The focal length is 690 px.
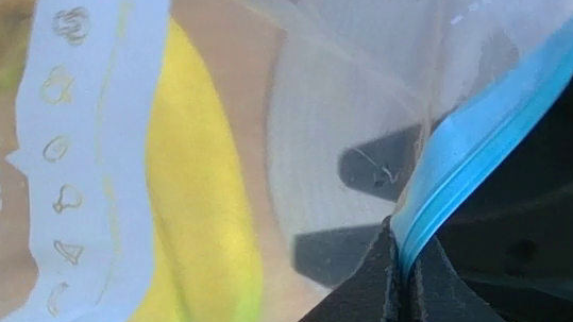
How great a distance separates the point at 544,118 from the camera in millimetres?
165

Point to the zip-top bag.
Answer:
(389, 45)

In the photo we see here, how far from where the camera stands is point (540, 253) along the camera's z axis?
0.427ft

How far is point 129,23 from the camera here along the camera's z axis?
0.618 feet

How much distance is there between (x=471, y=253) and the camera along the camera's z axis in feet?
0.487

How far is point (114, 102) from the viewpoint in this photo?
190 mm

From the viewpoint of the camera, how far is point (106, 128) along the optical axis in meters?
0.191
